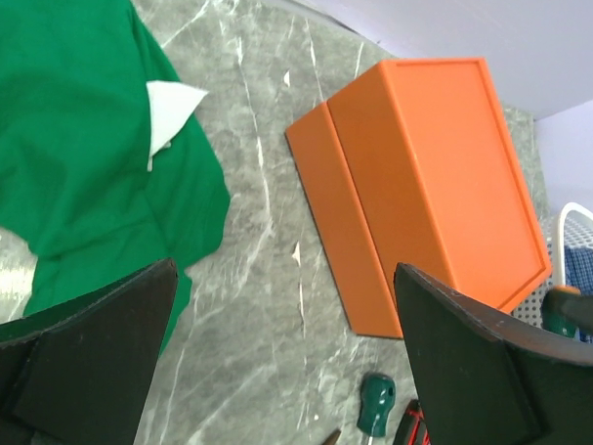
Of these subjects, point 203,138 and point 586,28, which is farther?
point 586,28

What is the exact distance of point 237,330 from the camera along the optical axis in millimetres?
345

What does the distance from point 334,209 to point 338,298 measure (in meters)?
0.101

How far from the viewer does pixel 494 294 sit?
12.68 inches

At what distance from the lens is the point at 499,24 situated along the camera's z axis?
20.52 inches

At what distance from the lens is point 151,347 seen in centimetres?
12.6

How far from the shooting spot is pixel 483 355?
0.077m

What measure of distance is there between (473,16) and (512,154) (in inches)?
9.60

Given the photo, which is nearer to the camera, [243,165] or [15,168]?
[15,168]

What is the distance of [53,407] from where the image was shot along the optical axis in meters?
0.076

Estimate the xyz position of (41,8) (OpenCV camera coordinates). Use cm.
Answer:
(-16.7, -14.0, 25.0)

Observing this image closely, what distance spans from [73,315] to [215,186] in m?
0.255

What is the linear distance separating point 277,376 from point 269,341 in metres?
0.033

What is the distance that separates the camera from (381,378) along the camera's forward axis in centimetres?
39.5

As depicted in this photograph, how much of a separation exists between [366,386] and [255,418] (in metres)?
0.125

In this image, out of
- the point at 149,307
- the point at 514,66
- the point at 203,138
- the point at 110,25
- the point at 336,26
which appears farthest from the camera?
the point at 514,66

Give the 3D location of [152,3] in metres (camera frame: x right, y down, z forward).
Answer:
(-0.134, -0.204, 0.355)

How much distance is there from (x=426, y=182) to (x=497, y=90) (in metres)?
0.506

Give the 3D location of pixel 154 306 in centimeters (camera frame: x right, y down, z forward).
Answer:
(-4.7, 2.8, 12.7)

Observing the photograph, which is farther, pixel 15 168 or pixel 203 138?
pixel 203 138

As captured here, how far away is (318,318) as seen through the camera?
39.5 cm

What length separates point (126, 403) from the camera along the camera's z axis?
4.24 inches

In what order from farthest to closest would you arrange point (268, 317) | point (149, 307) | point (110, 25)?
point (268, 317) → point (110, 25) → point (149, 307)
